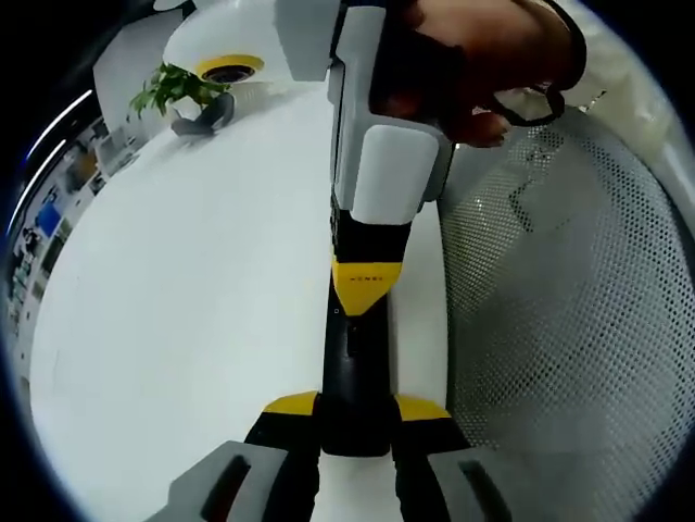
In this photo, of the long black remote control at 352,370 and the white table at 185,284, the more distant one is the white table.
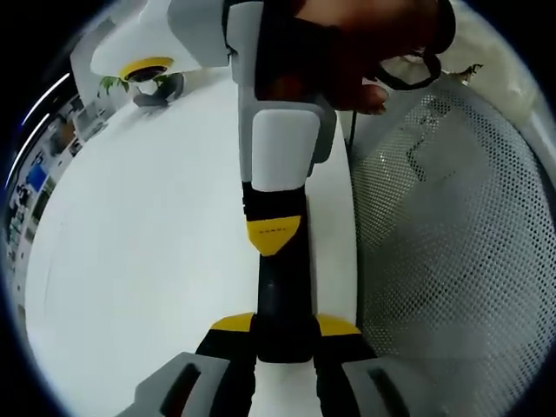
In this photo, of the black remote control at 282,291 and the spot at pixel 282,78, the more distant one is the black remote control at 282,291.
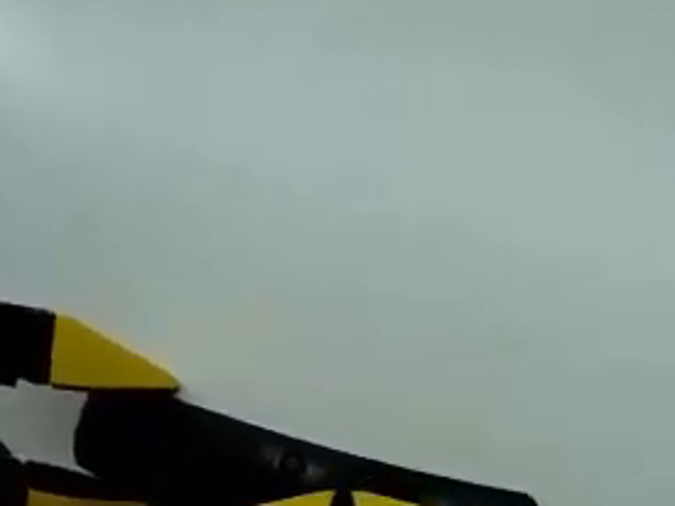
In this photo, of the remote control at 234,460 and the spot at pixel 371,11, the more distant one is the spot at pixel 371,11.
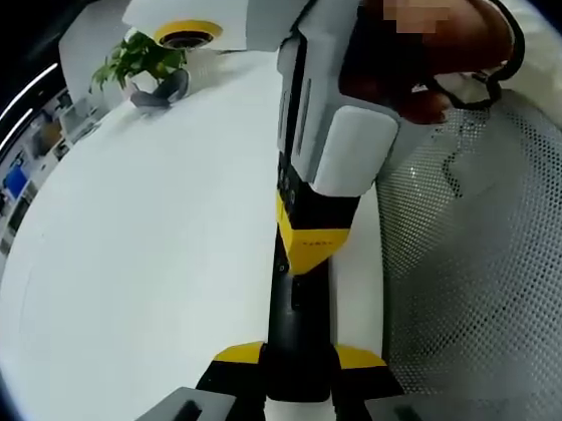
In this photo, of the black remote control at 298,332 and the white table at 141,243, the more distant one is the white table.
